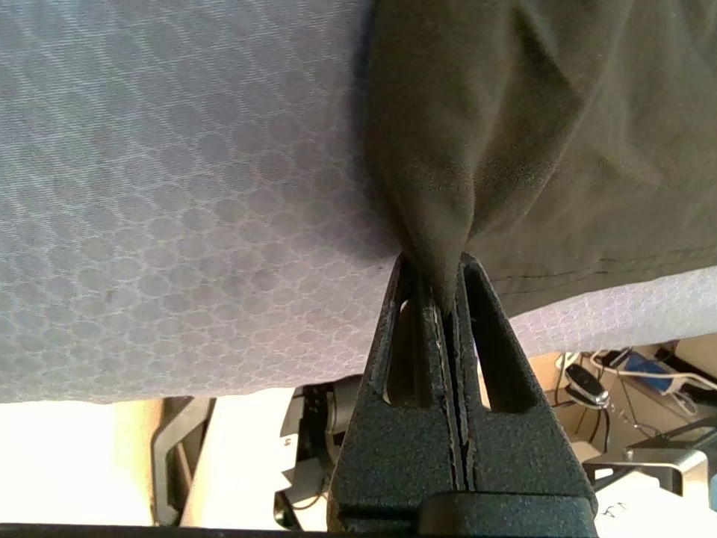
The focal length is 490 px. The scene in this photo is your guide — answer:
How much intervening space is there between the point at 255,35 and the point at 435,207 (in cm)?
5.1

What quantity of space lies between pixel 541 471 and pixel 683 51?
0.136 meters

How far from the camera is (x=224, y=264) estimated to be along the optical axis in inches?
4.82

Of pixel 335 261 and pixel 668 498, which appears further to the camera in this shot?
pixel 668 498

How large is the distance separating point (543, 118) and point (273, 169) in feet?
0.220

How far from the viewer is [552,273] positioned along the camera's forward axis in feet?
0.588

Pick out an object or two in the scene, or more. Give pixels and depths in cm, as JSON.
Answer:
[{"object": "garment", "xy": [625, 134], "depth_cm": 14.9}, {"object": "sheet", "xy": [101, 224], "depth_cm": 11.0}]

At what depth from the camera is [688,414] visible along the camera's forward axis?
1218 millimetres

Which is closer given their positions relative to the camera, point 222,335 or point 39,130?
point 39,130

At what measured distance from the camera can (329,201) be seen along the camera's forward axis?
0.119 metres

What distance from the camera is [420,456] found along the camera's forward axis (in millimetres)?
78

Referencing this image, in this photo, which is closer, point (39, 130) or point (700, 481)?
point (39, 130)

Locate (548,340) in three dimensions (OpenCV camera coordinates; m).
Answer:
(0.092, 0.035, 0.229)

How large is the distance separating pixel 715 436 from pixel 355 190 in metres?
0.553

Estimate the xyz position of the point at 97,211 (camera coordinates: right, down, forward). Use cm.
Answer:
(-5.6, -1.2, 10.8)

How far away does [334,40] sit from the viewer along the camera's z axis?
0.100 m

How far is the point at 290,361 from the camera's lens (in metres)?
0.156

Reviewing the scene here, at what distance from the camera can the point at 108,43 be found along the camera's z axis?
92mm
